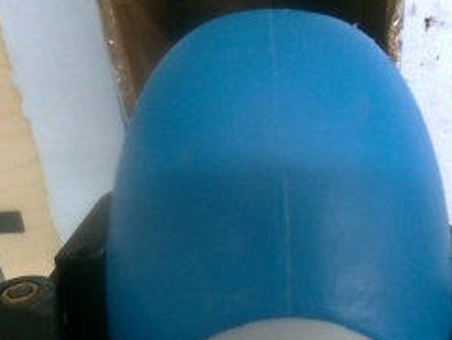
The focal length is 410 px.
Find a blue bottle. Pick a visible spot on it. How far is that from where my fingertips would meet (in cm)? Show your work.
Where the fingertips would meet: pixel (249, 228), depth: about 11.4 cm
Blue bottle: pixel (282, 222), depth: about 6.4 cm
Forward = object depth - fingertip depth = 6.4 - 11.4 = -5.0 cm
Right of the fingertips: about 0.1 cm
Down from the fingertips: about -0.4 cm
Distance = sqrt(forward^2 + right^2 + down^2) = sqrt((-5.0)^2 + 0.1^2 + (-0.4)^2) = 5.0 cm
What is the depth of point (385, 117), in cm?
7.2
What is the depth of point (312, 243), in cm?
6.3
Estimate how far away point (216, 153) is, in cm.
6.8
